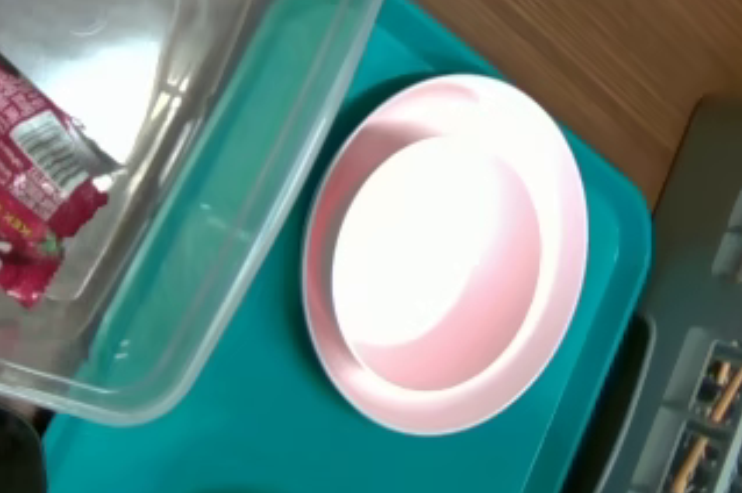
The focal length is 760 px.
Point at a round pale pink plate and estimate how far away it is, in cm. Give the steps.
Position in the image: (464, 108)
Endpoints: (445, 77), (445, 433)
Span in the image = 433 − 77 = 356 px
Real span ≈ 18.3 cm
Distance = focal length × real span ÷ span in the image = 760 × 18.3 ÷ 356 = 39.1 cm
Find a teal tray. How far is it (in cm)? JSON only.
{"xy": [261, 454], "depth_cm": 35.8}
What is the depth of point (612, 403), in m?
0.476
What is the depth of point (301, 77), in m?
0.256
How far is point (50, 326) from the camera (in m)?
0.293
